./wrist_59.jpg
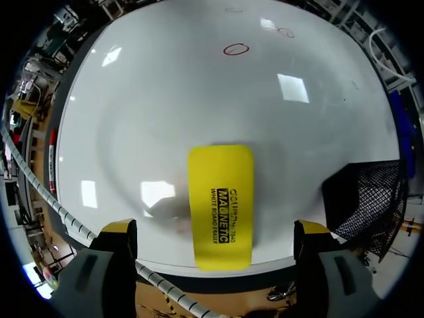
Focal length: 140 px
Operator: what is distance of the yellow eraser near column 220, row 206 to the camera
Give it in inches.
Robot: 3.9 inches
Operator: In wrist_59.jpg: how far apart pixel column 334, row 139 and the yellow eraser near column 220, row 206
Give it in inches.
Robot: 6.4 inches
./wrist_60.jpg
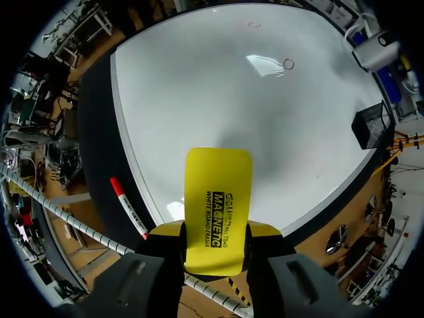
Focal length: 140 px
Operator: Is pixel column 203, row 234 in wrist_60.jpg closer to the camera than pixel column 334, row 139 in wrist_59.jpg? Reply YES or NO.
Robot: YES
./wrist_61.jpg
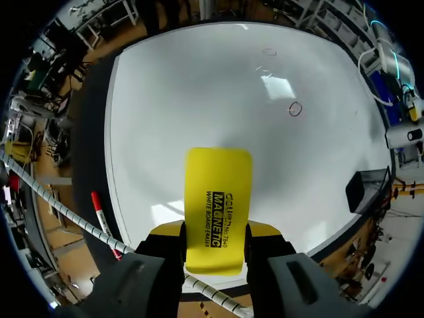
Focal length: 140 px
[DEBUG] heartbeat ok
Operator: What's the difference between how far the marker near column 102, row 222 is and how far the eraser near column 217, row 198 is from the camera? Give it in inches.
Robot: 3.5 inches
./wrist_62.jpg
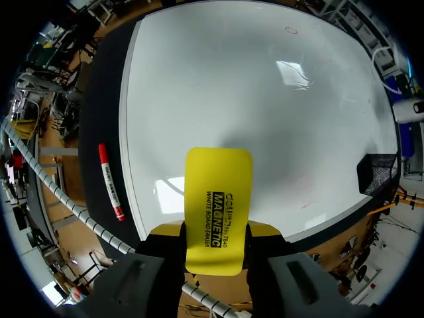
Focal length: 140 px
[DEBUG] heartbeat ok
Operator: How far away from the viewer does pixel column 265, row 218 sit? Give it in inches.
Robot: 7.4 inches
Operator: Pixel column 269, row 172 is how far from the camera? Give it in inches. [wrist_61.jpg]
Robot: 7.7 inches
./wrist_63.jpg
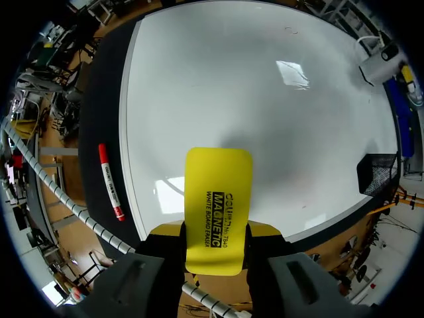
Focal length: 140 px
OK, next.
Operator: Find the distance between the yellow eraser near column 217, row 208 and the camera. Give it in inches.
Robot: 3.5 inches
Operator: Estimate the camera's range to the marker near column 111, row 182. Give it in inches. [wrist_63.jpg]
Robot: 7.6 inches
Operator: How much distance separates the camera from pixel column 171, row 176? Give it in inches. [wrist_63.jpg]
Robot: 7.5 inches
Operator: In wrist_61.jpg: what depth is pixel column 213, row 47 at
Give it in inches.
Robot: 8.8 inches
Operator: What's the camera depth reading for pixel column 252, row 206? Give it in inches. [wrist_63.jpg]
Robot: 7.4 inches
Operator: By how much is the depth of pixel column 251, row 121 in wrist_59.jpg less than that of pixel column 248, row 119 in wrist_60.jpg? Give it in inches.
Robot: 2.8 inches
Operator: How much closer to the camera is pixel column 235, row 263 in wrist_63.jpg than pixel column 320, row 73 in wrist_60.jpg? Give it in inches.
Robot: 4.5 inches
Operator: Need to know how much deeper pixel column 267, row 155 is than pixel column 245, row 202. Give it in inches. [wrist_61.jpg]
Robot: 4.3 inches
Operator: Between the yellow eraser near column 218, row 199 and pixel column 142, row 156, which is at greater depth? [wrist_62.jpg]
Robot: pixel column 142, row 156
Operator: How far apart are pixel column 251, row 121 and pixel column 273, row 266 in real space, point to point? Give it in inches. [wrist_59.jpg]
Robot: 6.7 inches
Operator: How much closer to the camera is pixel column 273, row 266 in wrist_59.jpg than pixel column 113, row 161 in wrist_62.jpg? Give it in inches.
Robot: 3.0 inches
